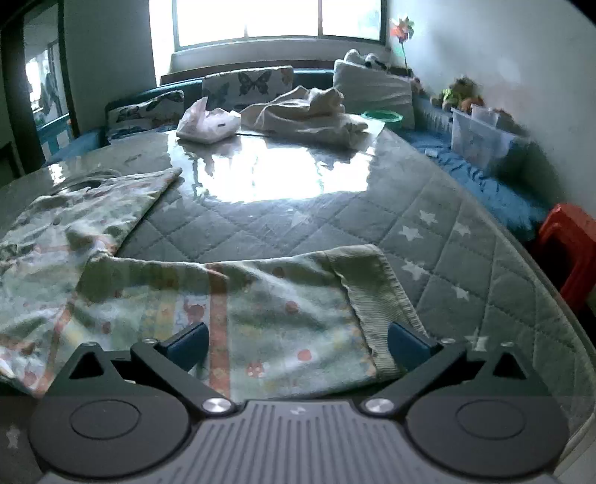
Q1. Tell me the distance from the camera to the surface at [174, 374]. Tell me briefly.
A1. The camera is 0.067 m from the surface at [174, 374].

Q2. Tell me the distance from the viewpoint to the surface at [460, 394]. Tell me briefly.
A2. It's about 0.052 m away.

Q3. Is the surface at [335, 84] further back in the scene than the surface at [340, 39]?
A3. No

Q4. Looking at this photo, what's the depth of the surface at [154, 107]? Tell me briefly.
A4. I'd estimate 1.486 m.

Q5. From where this photo was taken, how far away is the surface at [307, 262]? Tell me briefly.
A5. Approximately 0.192 m.

Q6. Guess how far the surface at [240, 149] is from the lens. Tell me briefly.
A6. Around 0.400 m.

Q7. How far is the surface at [335, 84] from the surface at [240, 149]? Tell me briefly.
A7. The distance is about 1.624 m.

